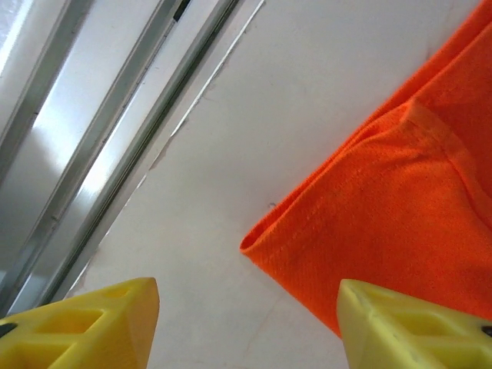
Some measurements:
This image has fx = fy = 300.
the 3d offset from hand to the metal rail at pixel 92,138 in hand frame Move 6.6 cm left, 3.3 cm up and 5.2 cm forward.
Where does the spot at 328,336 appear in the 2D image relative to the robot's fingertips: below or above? The spot at 328,336 appears below the robot's fingertips in the 2D image.
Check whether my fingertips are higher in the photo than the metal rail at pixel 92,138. No.
